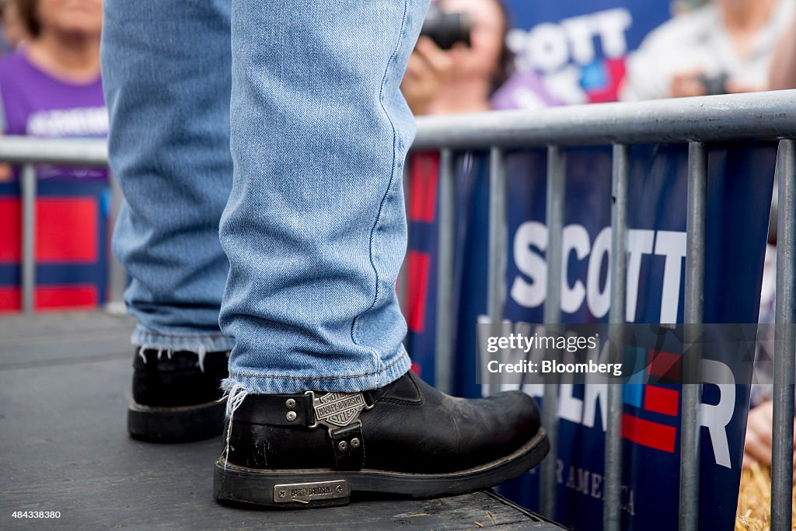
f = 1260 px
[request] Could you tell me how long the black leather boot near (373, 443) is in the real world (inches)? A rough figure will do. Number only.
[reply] 12
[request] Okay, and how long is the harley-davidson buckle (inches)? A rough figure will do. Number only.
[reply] 2
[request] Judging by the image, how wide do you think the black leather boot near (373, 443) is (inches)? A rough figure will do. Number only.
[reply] 4
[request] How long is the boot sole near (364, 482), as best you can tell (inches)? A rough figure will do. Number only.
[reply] 12
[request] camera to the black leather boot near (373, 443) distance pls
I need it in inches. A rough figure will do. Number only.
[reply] 46
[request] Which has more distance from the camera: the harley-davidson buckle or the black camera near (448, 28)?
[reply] black camera
